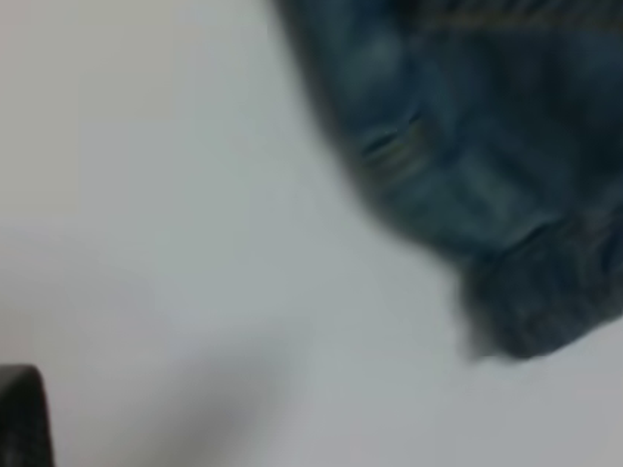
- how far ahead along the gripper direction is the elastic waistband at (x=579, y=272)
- 0.125 m
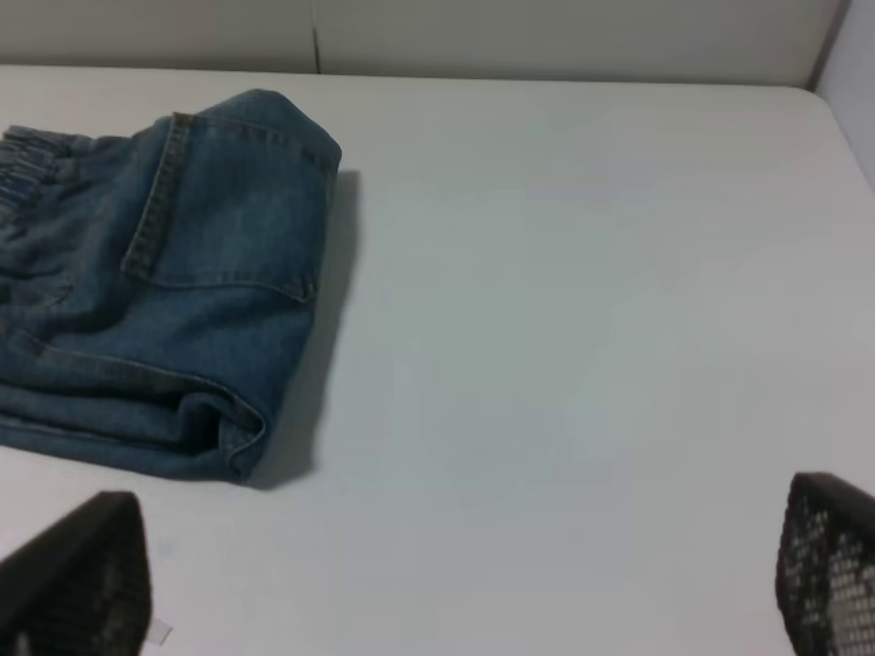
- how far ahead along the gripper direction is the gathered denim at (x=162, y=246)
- 0.365 m
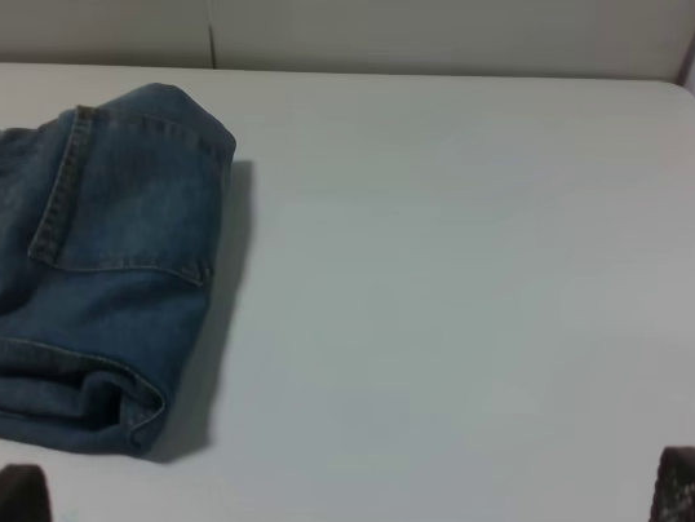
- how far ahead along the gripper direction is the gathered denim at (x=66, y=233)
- 0.365 m
